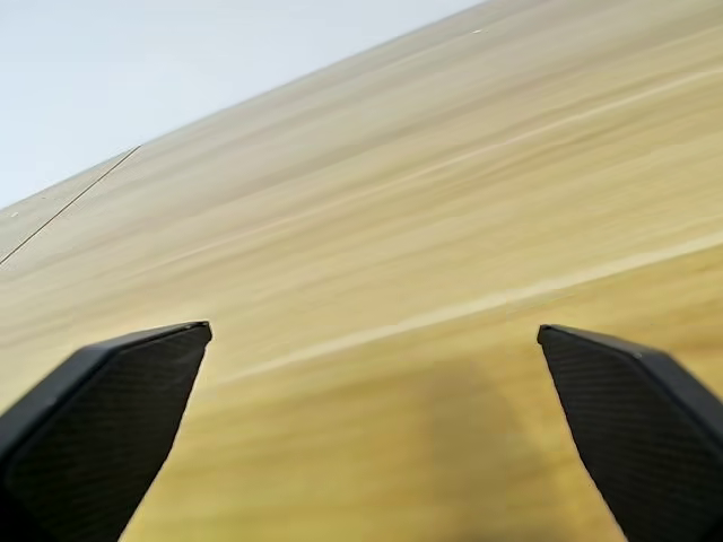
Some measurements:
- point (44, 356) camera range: 21 centimeters.
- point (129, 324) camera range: 21 centimeters.
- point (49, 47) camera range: 43 centimeters.
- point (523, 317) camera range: 13 centimeters.
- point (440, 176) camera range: 21 centimeters.
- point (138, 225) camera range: 31 centimeters.
